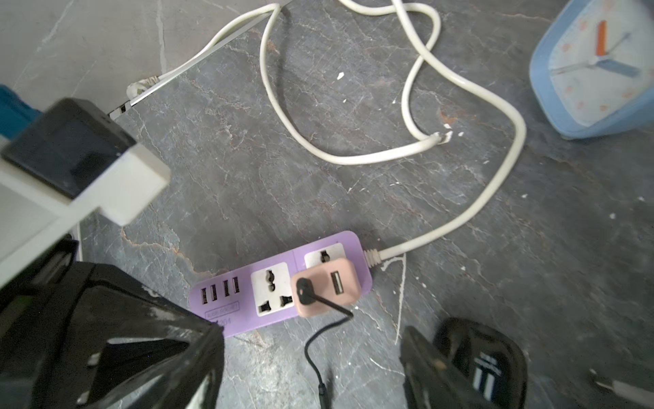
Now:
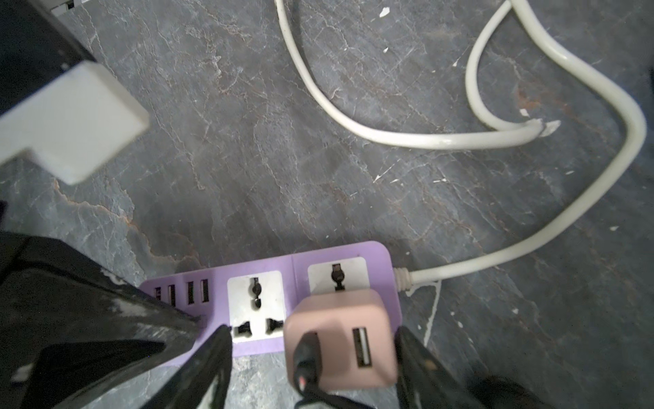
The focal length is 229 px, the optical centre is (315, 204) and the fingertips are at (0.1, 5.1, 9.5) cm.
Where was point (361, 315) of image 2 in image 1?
[334, 264]
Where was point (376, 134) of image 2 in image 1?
[344, 159]
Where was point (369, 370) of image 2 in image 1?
[343, 294]
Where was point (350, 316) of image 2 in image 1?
[328, 267]
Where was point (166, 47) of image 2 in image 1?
[192, 125]
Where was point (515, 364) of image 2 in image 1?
[469, 307]
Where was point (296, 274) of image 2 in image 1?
[297, 262]
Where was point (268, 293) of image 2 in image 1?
[279, 278]
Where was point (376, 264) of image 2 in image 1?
[350, 245]
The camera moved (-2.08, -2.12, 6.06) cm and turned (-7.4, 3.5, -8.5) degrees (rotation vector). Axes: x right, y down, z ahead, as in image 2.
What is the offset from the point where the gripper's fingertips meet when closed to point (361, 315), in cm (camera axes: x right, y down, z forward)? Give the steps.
Match in image 1: (334, 264)
Lens distortion: small
With the camera's turn undone = (334, 264) rotated by (7.4, -3.5, 8.5) degrees = (313, 234)
Shift in y = 234 − 315 = -81 px
Pixels from centre = 234 − 204 = 30 px
Depth = (focal length × move down − pixels from centre × move ahead) ÷ shift = (229 × (-2.12) − 30 × 6.06) ÷ (-81) = (-485.48 − 181.8) ÷ (-81) = -667.28 ÷ (-81) = 8.2 cm
Right of the camera ≈ 1.7 cm
Down from the camera ≈ 3.7 cm
From the fingertips = (right, down, depth) − fingertips = (1.7, 3.7, 8.2) − (0.1, 5.1, 9.5) = (1.6, -1.4, -1.3) cm
Between the fingers? no
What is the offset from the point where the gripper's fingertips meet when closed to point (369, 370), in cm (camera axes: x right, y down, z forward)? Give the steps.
Match in image 1: (343, 294)
Lens distortion: small
With the camera's turn undone = (343, 294) rotated by (7.4, -3.5, 8.5) degrees = (317, 263)
Shift in y = 263 − 370 = -107 px
Pixels from centre = 263 − 204 = 59 px
Depth = (focal length × move down − pixels from centre × move ahead) ÷ shift = (229 × (-2.12) − 59 × 6.06) ÷ (-107) = (-485.48 − 357.54) ÷ (-107) = -843.02 ÷ (-107) = 7.9 cm
Right of the camera ≈ 1.9 cm
Down from the camera ≈ 5.3 cm
From the fingertips = (right, down, depth) − fingertips = (1.9, 5.3, 7.9) − (0.1, 5.1, 9.5) = (1.8, 0.2, -1.6) cm
Between the fingers? yes
